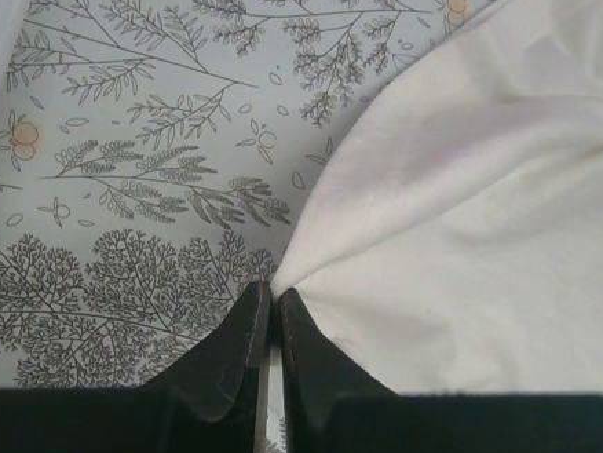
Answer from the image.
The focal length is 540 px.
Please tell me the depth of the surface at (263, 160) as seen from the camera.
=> 10.0 inches.
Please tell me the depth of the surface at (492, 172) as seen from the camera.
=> 9.6 inches.
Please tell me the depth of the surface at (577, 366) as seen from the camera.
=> 11.4 inches.
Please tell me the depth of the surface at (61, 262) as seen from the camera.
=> 9.0 inches.
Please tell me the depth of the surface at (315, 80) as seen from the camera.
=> 10.3 inches.
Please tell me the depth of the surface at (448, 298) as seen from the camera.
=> 10.0 inches.
